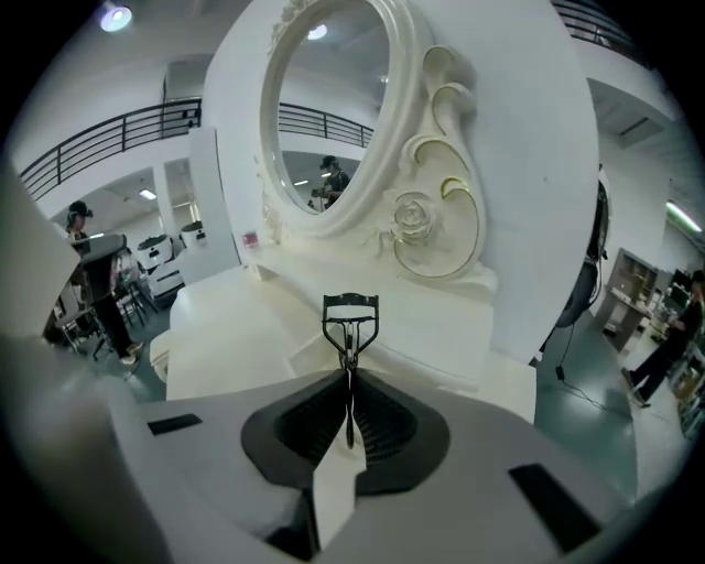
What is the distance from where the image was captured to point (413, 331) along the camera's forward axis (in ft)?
0.544

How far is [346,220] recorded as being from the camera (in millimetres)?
287

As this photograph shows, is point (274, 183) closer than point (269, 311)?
No

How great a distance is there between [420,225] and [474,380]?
0.183 m

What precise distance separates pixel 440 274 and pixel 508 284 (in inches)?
3.77

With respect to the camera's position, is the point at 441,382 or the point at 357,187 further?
the point at 357,187

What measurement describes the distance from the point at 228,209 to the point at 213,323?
142.7cm

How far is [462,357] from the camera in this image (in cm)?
13.2

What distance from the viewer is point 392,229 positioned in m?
0.225

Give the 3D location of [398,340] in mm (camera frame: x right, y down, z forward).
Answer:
(44, 55, 156)

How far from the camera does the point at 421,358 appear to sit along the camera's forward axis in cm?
13.5

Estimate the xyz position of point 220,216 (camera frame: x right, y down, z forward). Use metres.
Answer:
(-1.254, -0.648, 1.253)

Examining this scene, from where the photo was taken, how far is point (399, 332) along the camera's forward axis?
0.544 feet

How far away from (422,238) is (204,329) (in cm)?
46.8

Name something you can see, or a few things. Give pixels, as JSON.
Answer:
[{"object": "eyelash curler", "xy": [349, 318]}]

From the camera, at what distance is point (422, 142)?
0.155m

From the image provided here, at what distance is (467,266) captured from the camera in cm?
18.3

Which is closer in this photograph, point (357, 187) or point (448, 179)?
point (448, 179)
